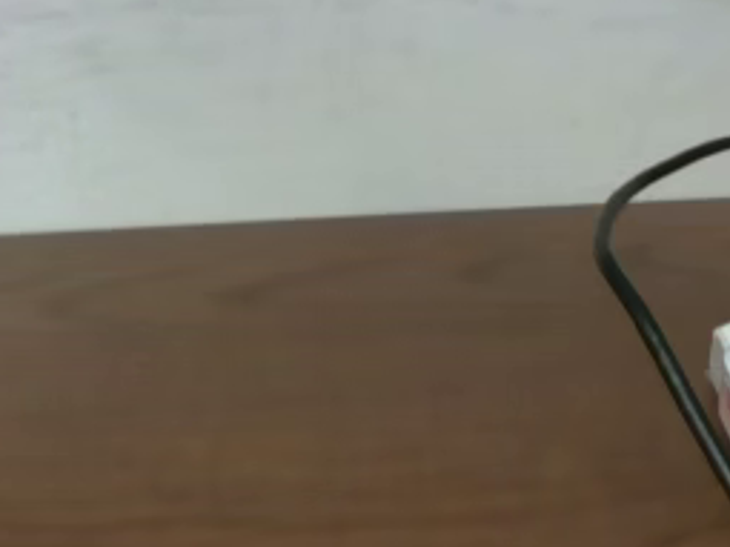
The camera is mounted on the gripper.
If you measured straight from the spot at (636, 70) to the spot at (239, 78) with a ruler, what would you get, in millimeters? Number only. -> 246
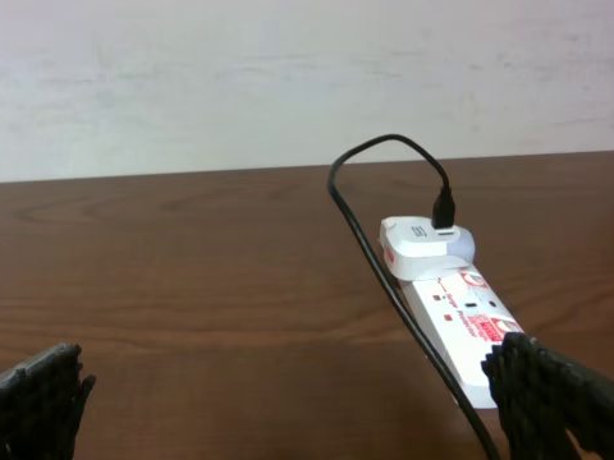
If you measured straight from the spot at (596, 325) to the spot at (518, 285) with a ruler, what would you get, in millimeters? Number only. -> 62
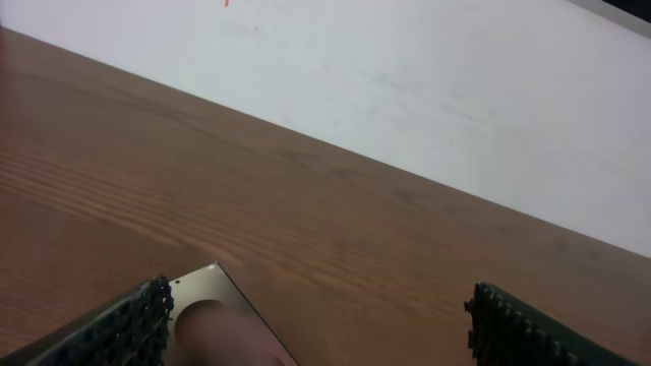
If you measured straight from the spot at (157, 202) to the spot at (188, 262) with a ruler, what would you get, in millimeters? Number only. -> 88
